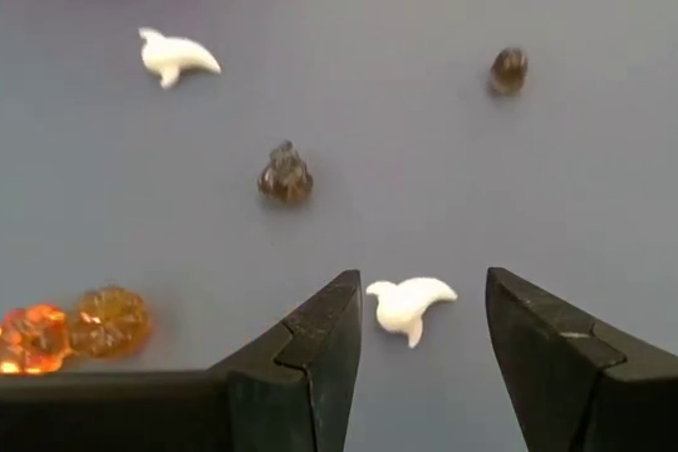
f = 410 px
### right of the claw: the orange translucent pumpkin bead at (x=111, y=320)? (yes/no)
No

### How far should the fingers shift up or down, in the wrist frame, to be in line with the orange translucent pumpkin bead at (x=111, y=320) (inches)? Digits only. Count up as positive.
-0.7

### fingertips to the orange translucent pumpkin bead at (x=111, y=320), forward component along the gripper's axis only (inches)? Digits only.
0.6

